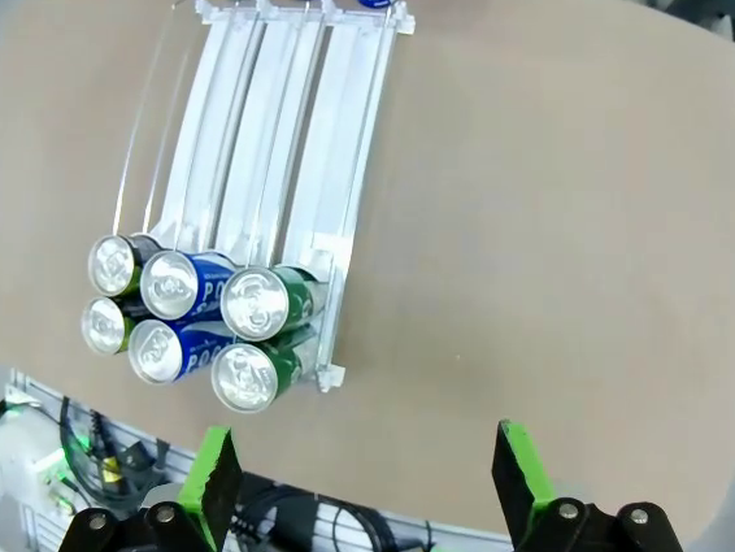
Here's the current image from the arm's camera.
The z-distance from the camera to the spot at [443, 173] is 43.9 centimetres.
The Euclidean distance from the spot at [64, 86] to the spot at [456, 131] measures 51.9 centimetres.
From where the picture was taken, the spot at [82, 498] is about 64.8 centimetres away.
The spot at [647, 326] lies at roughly 41.0 centimetres from the camera.
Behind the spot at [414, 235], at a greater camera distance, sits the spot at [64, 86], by 6.9 centimetres.
